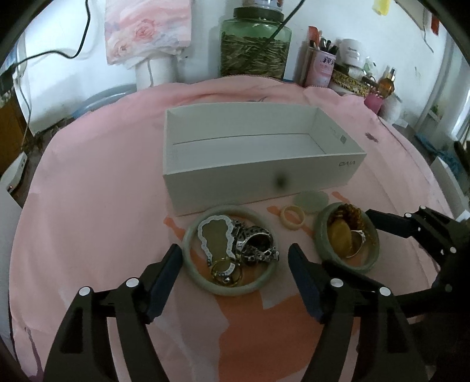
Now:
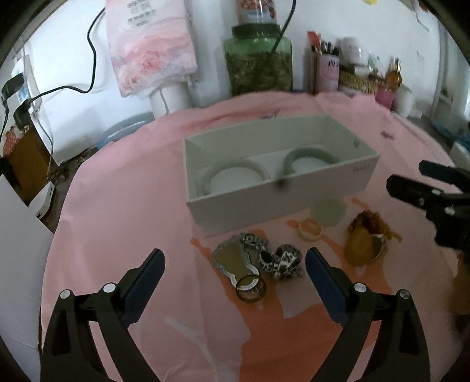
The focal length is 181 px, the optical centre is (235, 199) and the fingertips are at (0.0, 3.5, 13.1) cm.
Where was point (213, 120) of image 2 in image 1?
[199, 97]
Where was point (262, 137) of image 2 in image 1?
[248, 118]
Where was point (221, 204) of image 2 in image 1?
[201, 180]
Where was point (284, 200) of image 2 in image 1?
[265, 184]
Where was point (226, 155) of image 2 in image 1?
[209, 132]
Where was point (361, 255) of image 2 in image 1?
[338, 249]
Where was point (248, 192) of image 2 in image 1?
[229, 170]
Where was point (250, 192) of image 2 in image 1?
[231, 170]
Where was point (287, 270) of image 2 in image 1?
[267, 257]
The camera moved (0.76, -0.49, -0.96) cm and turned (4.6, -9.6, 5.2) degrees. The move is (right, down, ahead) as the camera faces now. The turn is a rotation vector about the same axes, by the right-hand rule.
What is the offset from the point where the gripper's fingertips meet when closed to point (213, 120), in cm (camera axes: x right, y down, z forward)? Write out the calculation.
In image 1: (199, 97)
Lens distortion: too large to triangulate
Depth: about 24.5 cm
Right of the camera: about -3.2 cm
Down from the camera: about -11.5 cm
Offset = (right, down, depth) - fingertips = (-3.2, -11.5, 24.5) - (0.0, 3.5, 13.1) = (-3.2, -15.0, 11.4) cm
Would the fingertips close on that exact spot? no
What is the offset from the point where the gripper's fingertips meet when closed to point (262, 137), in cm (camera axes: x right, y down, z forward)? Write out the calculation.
In image 1: (248, 118)
Lens distortion: too large to triangulate
Depth: about 19.8 cm
Right of the camera: about 3.0 cm
Down from the camera: about -7.2 cm
Offset = (right, down, depth) - fingertips = (3.0, -7.2, 19.8) - (0.0, 3.5, 13.1) = (3.0, -10.7, 6.7) cm
Would the fingertips close on that exact spot? no
